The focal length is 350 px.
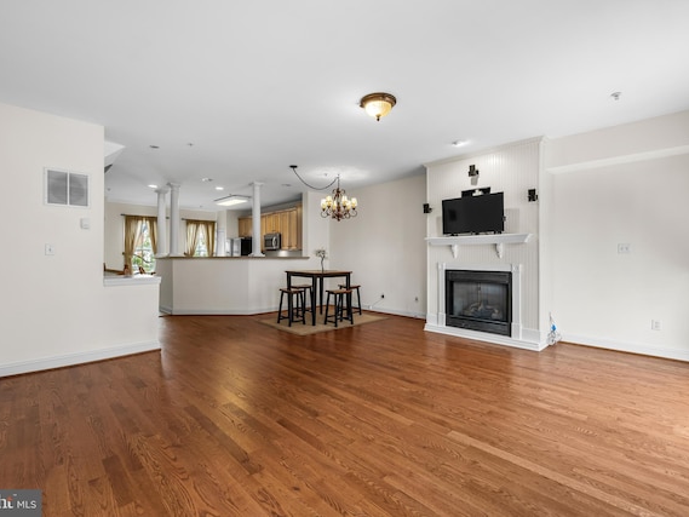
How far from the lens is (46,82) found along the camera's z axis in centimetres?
297

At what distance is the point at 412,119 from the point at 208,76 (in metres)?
2.07

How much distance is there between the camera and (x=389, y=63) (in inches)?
106

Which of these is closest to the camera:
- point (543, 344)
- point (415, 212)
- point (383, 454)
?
point (383, 454)

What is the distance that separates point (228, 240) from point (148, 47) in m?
8.97

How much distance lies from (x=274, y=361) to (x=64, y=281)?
235cm

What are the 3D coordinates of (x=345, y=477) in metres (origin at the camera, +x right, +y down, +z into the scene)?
(0.01, 1.15, 1.82)

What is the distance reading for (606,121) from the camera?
152 inches

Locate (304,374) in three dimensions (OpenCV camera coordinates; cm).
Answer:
(-39, 113, 338)

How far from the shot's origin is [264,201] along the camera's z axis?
9237mm

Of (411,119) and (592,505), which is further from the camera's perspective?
(411,119)

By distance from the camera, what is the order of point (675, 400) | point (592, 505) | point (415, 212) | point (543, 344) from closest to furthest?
point (592, 505), point (675, 400), point (543, 344), point (415, 212)

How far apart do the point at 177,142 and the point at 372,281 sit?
14.5 feet

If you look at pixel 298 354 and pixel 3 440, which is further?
pixel 298 354

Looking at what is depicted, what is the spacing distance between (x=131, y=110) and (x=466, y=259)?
4502 mm

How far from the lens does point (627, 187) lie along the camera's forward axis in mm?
4159

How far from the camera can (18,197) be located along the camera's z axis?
340 cm

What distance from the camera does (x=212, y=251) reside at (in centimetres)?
1124

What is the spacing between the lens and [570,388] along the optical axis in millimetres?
3075

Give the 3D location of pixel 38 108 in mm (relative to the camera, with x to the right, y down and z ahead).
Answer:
(-3031, -1486, 3438)

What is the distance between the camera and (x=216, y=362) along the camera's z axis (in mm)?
3764

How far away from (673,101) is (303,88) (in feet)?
11.8

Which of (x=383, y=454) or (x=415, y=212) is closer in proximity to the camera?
(x=383, y=454)
